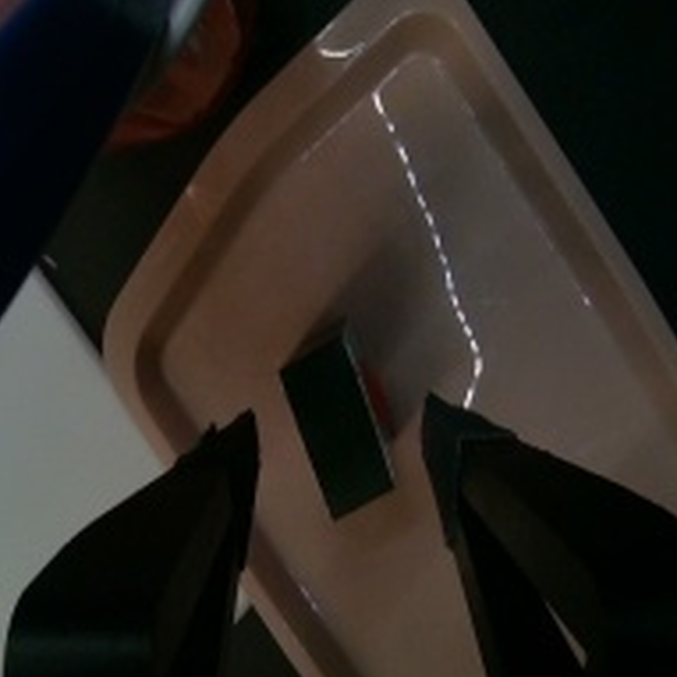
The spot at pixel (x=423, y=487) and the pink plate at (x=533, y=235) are 7.7 cm apart.
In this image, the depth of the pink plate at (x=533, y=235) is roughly 19.8 cm.
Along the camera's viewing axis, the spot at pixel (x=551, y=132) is 19.6 cm out.
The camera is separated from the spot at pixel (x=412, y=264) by 19.9 cm.
